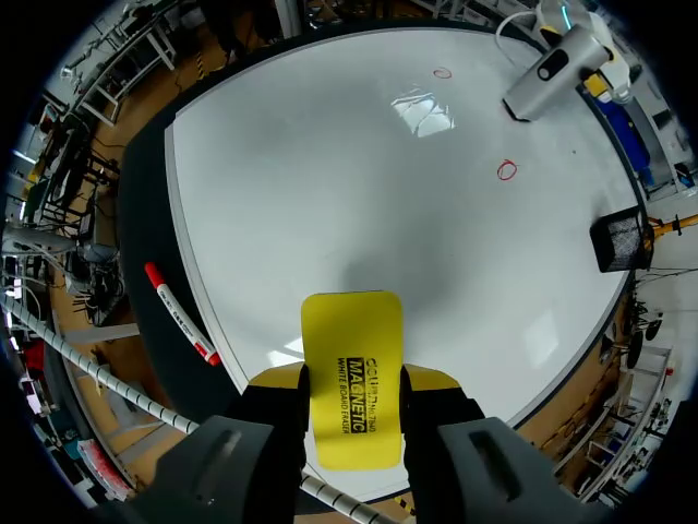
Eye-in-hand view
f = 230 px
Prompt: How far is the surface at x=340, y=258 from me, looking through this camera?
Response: 19.1 cm.

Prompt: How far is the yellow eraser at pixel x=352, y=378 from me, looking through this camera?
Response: 10.7 cm.

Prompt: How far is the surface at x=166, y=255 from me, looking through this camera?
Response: 19.5 cm.

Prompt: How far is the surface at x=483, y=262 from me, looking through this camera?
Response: 19.1 cm.

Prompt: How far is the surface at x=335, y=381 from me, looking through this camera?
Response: 10.7 cm.

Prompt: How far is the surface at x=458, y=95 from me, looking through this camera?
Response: 21.0 cm.

